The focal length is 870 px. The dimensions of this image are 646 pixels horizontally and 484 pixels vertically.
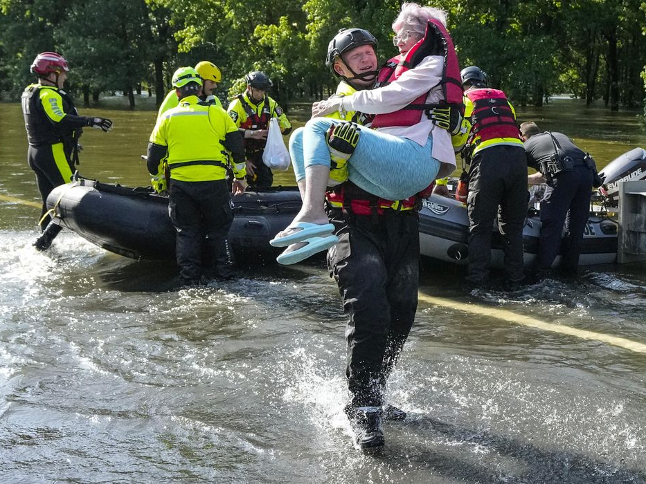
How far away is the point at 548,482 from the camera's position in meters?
3.79

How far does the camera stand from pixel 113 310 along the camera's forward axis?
21.8 feet

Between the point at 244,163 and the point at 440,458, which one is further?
the point at 244,163

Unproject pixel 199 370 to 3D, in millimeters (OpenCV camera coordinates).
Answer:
(-751, 778, 5232)

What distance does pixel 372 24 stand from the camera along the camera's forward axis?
28022 mm

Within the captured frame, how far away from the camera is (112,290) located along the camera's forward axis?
7.36m

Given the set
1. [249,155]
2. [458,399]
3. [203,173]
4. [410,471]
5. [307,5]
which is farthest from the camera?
[307,5]

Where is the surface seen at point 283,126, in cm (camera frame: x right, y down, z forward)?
(-45, -133, 994)

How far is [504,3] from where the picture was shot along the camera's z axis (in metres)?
29.1

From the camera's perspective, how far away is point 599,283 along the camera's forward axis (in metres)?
7.73

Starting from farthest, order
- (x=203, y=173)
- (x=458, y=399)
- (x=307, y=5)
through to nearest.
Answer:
(x=307, y=5), (x=203, y=173), (x=458, y=399)

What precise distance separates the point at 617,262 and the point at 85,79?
37.4m

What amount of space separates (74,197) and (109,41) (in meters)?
36.8

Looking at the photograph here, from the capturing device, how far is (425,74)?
395cm

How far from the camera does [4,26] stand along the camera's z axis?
47.9 meters

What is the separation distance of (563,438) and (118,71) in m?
40.7

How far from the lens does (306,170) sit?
3877mm

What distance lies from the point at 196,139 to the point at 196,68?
1.80m

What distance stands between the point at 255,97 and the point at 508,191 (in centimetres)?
340

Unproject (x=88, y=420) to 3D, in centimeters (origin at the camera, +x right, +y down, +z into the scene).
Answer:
(-121, 92, 442)

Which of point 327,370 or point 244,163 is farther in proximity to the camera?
point 244,163

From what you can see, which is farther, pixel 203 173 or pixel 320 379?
pixel 203 173

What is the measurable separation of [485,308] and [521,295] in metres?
0.55
